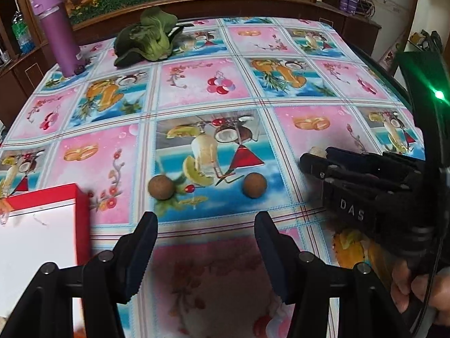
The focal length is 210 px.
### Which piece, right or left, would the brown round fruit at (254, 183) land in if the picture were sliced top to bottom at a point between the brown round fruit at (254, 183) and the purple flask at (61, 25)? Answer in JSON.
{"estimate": "right"}

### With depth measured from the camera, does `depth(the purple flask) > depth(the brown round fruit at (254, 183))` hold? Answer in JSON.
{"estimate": "yes"}

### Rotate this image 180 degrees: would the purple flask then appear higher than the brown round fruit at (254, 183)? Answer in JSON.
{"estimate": "no"}

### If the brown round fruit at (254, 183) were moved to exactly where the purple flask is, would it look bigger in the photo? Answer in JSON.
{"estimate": "no"}

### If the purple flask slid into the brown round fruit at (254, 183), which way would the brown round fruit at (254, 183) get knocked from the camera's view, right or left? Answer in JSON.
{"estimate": "right"}

